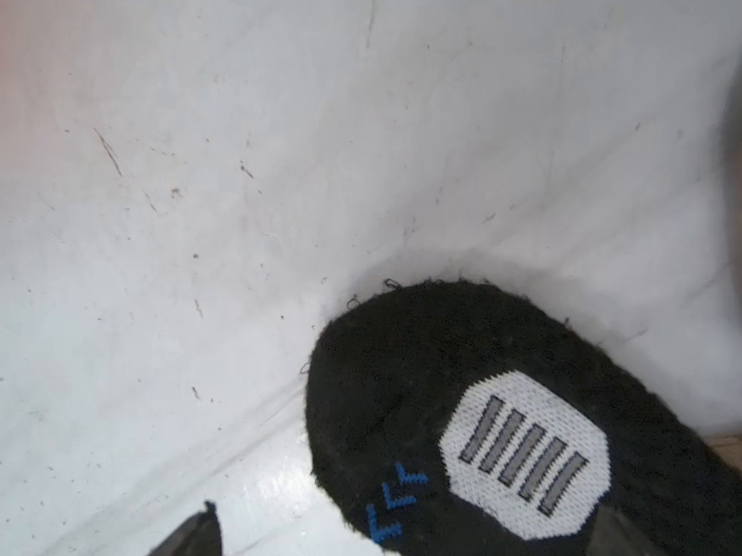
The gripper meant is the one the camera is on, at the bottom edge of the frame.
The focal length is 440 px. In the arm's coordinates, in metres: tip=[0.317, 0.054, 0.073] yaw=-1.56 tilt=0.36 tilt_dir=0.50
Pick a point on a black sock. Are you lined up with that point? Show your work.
Black sock: pixel (510, 439)
Spot straight below the gripper: (432, 444)
Offset right in the picture ≈ 0.024 m
Offset up in the picture ≈ 0.001 m
Picture right, in the arm's axes = (cos(yaw), sin(yaw)) = (cos(-1.56), sin(-1.56)) = (0.011, -1.000)
Picture up, in the arm's axes = (-sin(yaw), cos(yaw)) = (1.000, 0.011)
Move = offset right · picture right + offset up · picture up = 0.024 · (0.011, -1.000) + 0.001 · (1.000, 0.011) = (0.001, -0.024) m
Goal = tip + move = (0.317, 0.054) + (0.001, -0.024) = (0.318, 0.030) m
Length of the move = √(0.001² + (-0.024)²) = 0.024 m
Lined up (within 0.02 m)? 0.024 ≥ 0.02, so no
